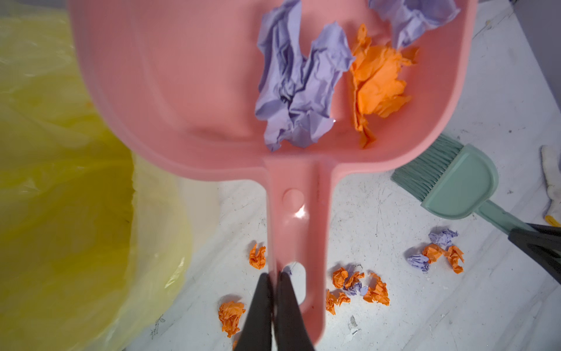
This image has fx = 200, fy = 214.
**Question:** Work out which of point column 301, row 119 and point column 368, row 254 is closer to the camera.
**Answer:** point column 301, row 119

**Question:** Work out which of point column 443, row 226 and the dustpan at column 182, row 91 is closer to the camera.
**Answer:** the dustpan at column 182, row 91

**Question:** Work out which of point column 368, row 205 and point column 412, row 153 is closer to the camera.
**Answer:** point column 412, row 153

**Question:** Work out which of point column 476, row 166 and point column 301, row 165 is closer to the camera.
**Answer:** point column 301, row 165

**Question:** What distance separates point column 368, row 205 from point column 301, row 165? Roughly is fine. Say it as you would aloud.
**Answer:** thirty-six centimetres

